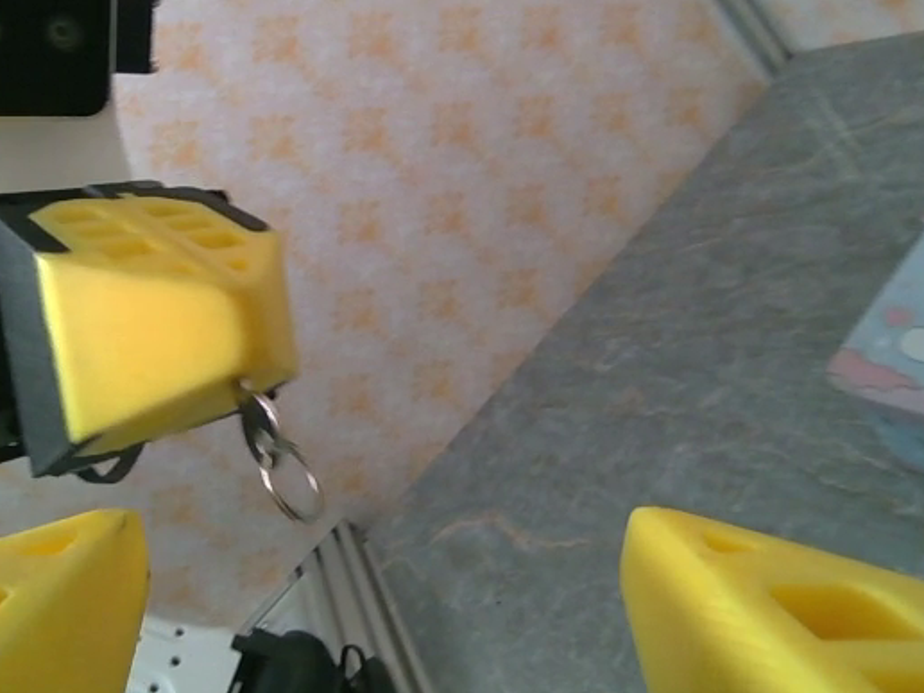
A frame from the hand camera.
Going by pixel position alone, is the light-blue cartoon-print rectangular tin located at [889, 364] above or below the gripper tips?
Above
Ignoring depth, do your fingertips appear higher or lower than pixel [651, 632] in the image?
Higher
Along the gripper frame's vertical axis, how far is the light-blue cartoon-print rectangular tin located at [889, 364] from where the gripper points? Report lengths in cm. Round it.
12 centimetres down
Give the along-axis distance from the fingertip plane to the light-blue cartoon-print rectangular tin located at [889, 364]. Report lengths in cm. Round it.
22 centimetres
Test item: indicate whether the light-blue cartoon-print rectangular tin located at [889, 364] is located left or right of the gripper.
Right
